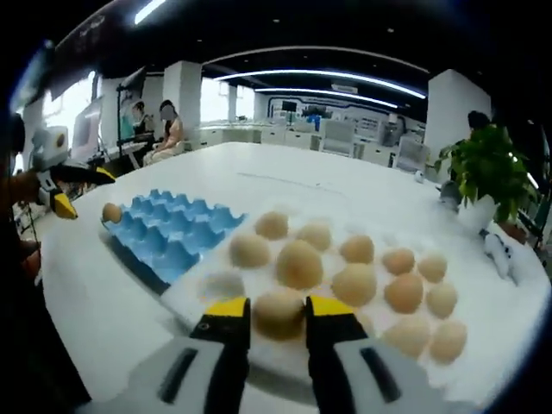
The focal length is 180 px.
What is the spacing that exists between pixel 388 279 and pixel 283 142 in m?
2.72

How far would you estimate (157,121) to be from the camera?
3559 mm

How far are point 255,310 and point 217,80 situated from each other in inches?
253.66

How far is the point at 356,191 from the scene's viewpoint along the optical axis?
0.46 metres

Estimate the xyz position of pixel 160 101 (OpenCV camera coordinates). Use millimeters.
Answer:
(-3159, -3018, 3402)

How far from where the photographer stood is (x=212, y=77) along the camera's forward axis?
4.32 m

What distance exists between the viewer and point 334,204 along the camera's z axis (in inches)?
14.80

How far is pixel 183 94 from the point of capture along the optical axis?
10.277 feet

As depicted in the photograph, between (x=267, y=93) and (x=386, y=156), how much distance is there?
5.72 meters

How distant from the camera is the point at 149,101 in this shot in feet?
10.27

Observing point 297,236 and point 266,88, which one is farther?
point 266,88

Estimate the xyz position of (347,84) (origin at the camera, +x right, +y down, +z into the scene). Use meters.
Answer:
(2.325, -4.399, 4.675)

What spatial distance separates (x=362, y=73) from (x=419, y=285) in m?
5.21

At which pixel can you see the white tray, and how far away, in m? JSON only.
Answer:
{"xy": [200, 287], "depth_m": 0.137}

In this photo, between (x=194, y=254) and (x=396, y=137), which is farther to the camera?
(x=396, y=137)

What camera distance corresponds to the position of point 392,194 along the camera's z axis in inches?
18.83

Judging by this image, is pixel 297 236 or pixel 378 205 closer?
pixel 297 236

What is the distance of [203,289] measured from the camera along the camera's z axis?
0.14 m
